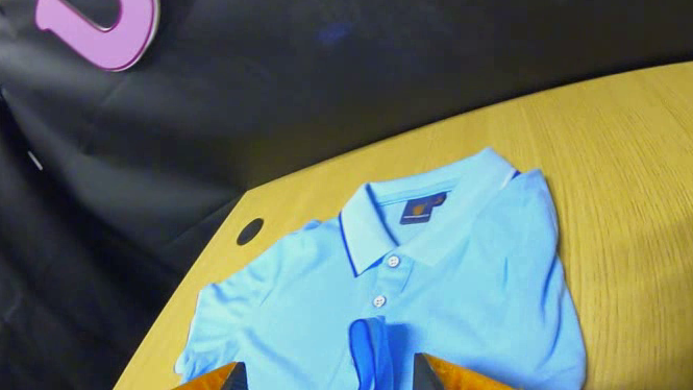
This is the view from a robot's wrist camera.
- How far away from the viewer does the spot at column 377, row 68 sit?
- about 34.6 cm
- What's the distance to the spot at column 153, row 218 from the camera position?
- about 58.5 cm
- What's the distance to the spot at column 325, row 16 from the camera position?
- about 31.3 cm
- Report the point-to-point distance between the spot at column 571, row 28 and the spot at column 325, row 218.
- about 35.7 cm
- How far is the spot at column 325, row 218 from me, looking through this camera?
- about 35.8 cm
